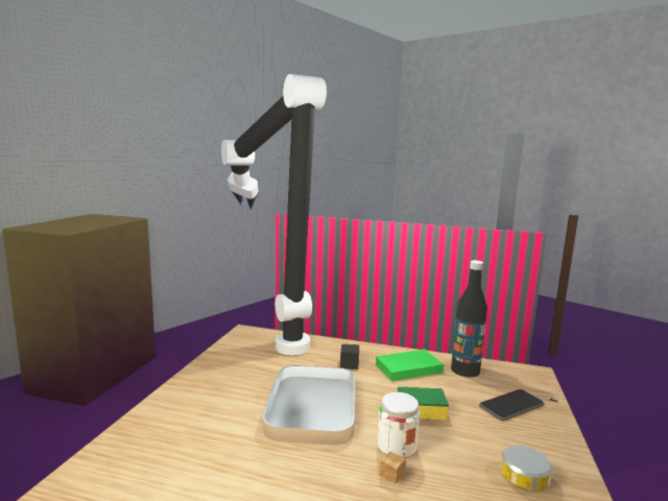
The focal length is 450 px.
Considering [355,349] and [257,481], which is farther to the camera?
[355,349]

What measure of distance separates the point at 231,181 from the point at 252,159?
0.166m

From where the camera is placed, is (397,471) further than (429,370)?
No

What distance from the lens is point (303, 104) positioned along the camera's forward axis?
1.080 m

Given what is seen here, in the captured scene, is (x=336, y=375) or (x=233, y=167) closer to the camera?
(x=336, y=375)

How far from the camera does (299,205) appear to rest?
1.154m

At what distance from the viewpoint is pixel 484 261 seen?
5.132 feet

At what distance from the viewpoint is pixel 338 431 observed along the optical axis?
2.874 feet

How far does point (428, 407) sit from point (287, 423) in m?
0.304

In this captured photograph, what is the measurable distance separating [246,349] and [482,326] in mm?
653

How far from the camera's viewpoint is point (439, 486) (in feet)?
2.562

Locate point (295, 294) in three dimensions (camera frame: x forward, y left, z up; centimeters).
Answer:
(123.0, 10.5, -12.2)

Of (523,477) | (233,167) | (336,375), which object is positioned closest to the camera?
(523,477)

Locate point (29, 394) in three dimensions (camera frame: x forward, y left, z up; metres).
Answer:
(2.358, 1.604, -0.756)

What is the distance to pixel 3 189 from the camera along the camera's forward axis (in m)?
2.373

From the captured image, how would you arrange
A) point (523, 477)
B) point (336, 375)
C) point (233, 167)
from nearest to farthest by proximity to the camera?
point (523, 477) < point (336, 375) < point (233, 167)

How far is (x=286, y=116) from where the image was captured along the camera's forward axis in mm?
1143

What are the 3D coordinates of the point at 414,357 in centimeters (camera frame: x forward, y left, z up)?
(121.2, -21.9, -29.0)

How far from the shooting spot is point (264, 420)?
2.958 feet

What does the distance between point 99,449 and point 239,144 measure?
834 mm

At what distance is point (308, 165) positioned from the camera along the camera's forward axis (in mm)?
1132

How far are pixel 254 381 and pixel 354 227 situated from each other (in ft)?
2.420

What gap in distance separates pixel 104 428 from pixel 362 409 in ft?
5.460
